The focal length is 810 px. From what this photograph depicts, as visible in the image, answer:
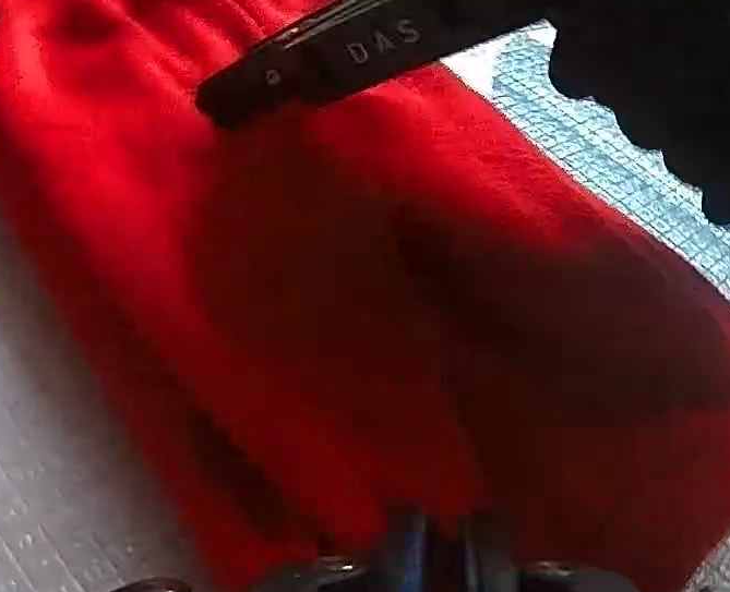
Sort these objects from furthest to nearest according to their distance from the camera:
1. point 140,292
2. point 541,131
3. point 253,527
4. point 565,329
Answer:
point 541,131, point 565,329, point 140,292, point 253,527

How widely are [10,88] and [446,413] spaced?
6.39 inches

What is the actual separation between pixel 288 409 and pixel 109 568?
0.052 metres

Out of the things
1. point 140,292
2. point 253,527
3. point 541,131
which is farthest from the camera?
point 541,131

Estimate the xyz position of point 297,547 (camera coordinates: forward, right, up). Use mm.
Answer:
(160, -14, -51)

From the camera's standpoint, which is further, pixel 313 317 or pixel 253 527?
pixel 313 317

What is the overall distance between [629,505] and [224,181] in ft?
0.449

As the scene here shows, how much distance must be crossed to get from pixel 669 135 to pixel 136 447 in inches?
6.09

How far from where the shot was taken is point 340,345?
0.193 metres

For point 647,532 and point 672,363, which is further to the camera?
point 672,363

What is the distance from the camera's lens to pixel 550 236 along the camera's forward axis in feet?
0.756

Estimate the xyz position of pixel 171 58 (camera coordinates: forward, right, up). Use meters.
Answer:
(0.262, -0.066, 0.081)

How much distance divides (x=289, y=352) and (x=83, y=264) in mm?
58

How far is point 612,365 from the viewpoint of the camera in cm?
20.5

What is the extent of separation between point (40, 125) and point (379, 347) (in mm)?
117

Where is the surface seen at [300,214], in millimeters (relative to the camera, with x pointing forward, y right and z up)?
(219, -18, 22)

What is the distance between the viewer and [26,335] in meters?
0.194

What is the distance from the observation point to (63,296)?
19.6cm

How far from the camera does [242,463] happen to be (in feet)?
0.565

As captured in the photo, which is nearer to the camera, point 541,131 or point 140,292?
point 140,292

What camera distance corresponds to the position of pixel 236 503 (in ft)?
0.545

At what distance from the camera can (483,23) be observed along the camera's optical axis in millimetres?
185

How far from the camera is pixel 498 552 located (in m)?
0.114
